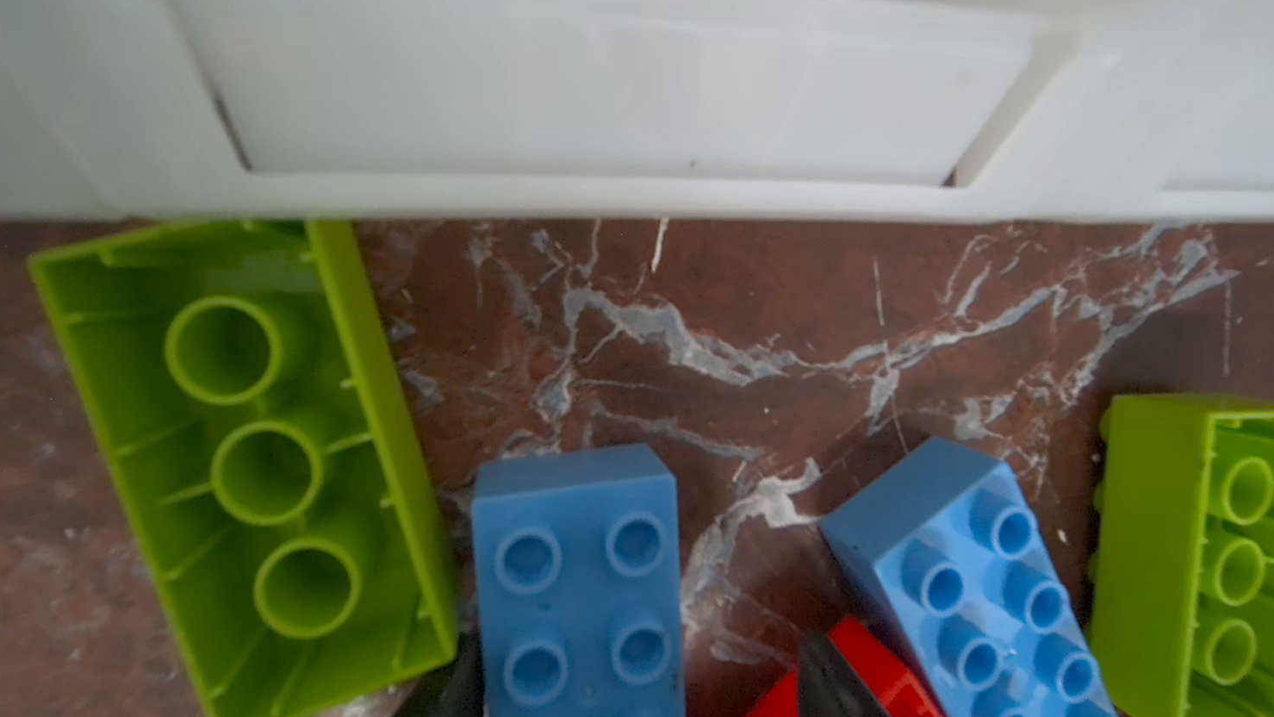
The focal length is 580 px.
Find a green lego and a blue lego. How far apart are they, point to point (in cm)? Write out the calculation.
Green lego: at (1207, 497), depth ≈ 11.8 cm
Blue lego: at (937, 544), depth ≈ 10.5 cm
Difference in the image plane ≈ 6.2 cm
Depth difference = 11.8 − 10.5 = 1.3 cm
Total distance = √(difference in the image plane² + depth difference²) = √(6.2² + 1.3²) = 6.3 cm
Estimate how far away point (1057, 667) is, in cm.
10.9
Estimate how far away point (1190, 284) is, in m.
0.14
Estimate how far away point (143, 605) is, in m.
0.10
